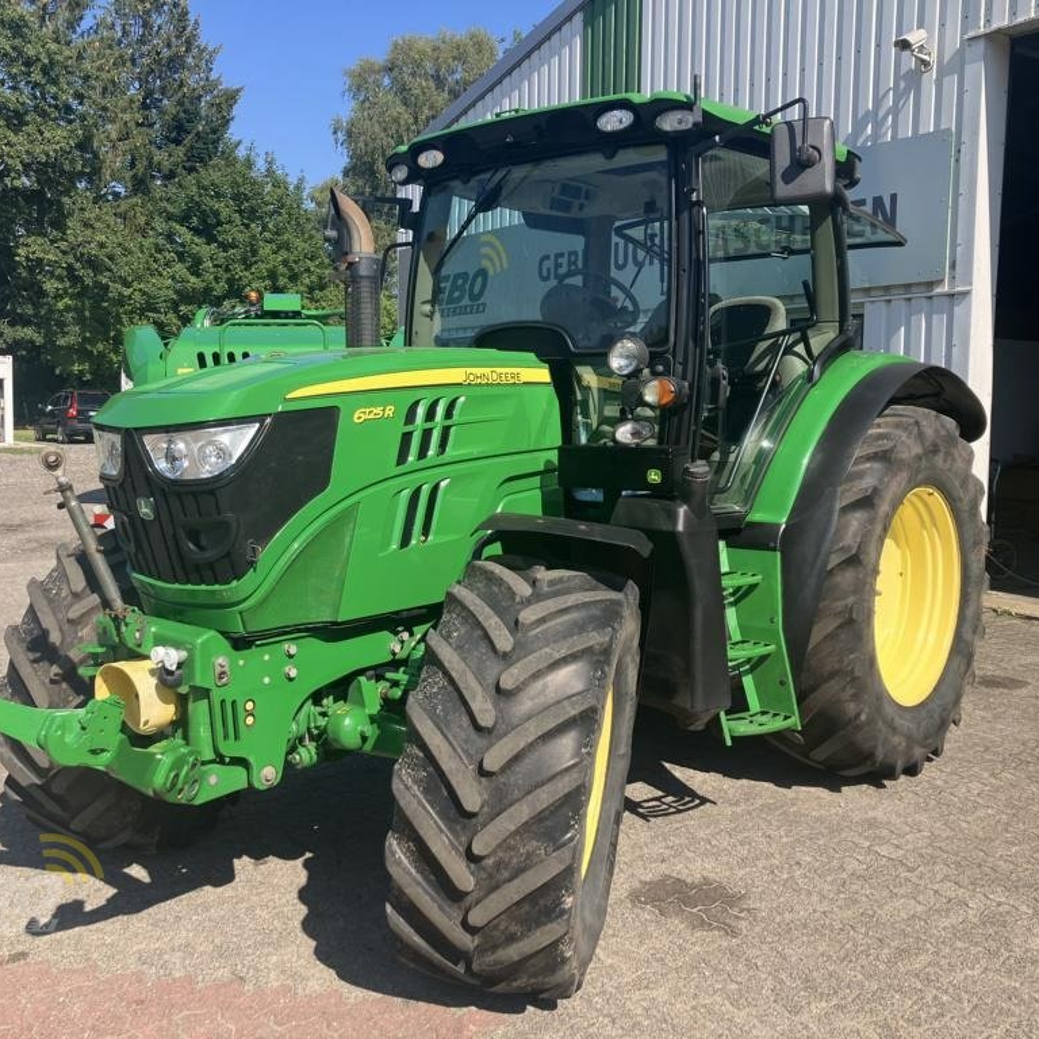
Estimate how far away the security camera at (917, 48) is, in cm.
771.9
